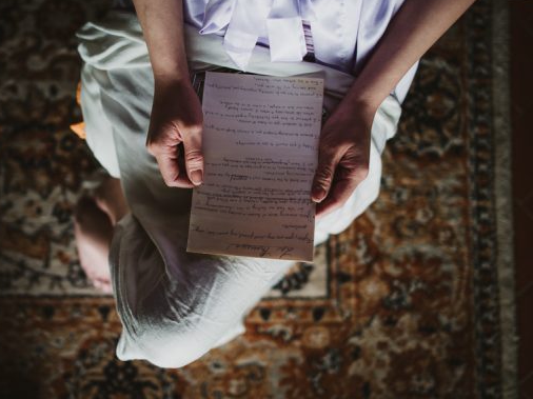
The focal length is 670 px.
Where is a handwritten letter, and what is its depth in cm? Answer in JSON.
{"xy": [257, 166], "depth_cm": 74.6}
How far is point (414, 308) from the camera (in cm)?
111.5
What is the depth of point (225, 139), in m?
0.754
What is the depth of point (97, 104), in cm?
85.9
